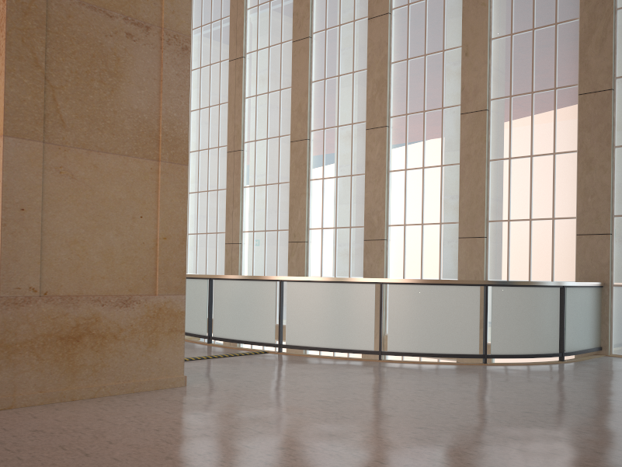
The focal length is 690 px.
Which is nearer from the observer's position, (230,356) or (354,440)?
(354,440)

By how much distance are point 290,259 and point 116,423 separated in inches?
631

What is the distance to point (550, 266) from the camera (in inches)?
709

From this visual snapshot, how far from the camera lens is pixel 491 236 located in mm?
19119

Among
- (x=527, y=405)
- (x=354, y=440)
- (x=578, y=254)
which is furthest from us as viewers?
(x=578, y=254)

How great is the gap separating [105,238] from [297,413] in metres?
3.74

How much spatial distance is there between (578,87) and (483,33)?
10.7 feet

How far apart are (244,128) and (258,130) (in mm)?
706

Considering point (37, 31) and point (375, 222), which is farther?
point (375, 222)

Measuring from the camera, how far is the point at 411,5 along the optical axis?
2134 centimetres

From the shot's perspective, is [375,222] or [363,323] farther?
[375,222]

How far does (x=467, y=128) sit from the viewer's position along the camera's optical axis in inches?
774

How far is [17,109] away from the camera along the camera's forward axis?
8.87 meters

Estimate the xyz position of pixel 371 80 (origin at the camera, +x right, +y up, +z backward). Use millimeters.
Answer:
(1892, 4800, -21997)

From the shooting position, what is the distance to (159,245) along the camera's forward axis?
10.5 m

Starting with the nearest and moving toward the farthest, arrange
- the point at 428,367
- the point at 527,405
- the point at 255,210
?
the point at 527,405, the point at 428,367, the point at 255,210

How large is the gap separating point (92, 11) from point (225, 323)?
29.1ft

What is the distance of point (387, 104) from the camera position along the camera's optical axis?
2155cm

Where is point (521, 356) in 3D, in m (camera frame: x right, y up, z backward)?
(4.46, -2.61, -14.71)

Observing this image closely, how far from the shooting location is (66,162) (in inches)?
370

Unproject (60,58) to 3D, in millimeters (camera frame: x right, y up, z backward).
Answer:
(-3441, 2395, -9396)

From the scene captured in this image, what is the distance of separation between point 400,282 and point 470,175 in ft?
20.0

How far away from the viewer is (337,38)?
23.2 m
